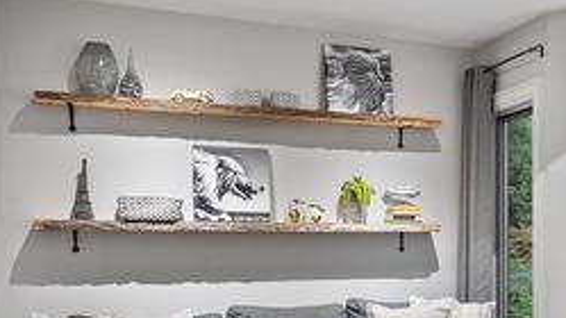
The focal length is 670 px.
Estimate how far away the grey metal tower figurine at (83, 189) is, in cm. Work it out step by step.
Endpoints: (82, 158), (82, 220)
Real size: about 34.9 cm
Size in the image = 220 - 158 = 62 px
Distance = focal length * real size / size in the image = 670 * 34.9 / 62 = 377.1 cm
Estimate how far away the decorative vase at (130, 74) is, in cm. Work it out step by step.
Endpoints: (130, 49), (130, 99)
Real size: about 28.4 cm
Size in the image = 99 - 49 = 50 px
Distance = focal length * real size / size in the image = 670 * 28.4 / 50 = 380.6 cm
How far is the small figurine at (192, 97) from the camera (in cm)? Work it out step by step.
Endpoints: (170, 96), (215, 98)
Real size: about 26.7 cm
Size in the image = sqrt((215 - 170)^2 + (98 - 96)^2) = 45 px
Distance = focal length * real size / size in the image = 670 * 26.7 / 45 = 397.5 cm
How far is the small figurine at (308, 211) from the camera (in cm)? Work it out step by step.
Endpoints: (287, 210), (325, 214)
Real size: about 24.7 cm
Size in the image = sqrt((325 - 287)^2 + (214 - 210)^2) = 38 px
Distance = focal length * real size / size in the image = 670 * 24.7 / 38 = 435.5 cm
